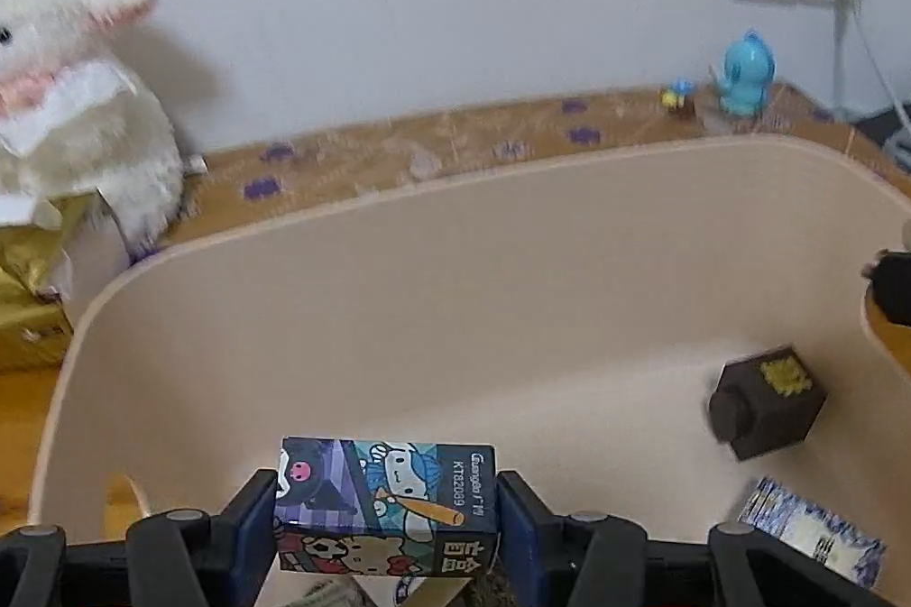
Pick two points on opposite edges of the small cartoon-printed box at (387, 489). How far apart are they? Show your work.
True span ≈ 2.9 cm
Edges: (384, 574), (390, 442)
Apparent span = √((390 − 384)² + (574 − 442)²) = 132 px
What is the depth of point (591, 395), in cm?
29.3
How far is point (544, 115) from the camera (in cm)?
52.3
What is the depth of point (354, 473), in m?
0.140
